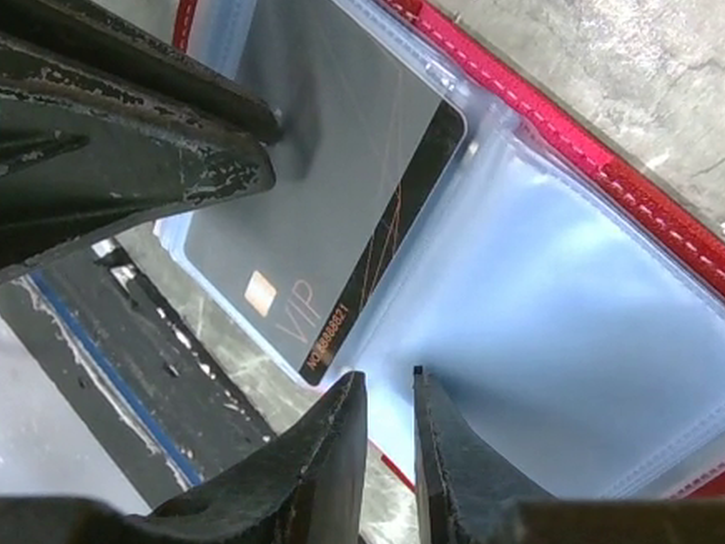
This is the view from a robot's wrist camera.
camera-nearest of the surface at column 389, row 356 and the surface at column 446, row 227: the surface at column 446, row 227
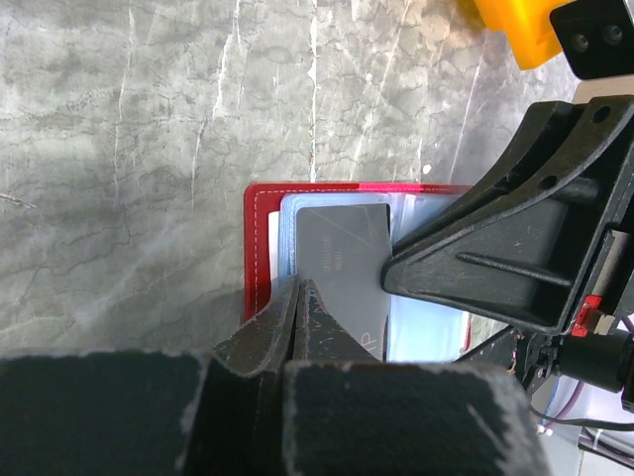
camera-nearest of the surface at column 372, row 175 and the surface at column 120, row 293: the surface at column 120, row 293
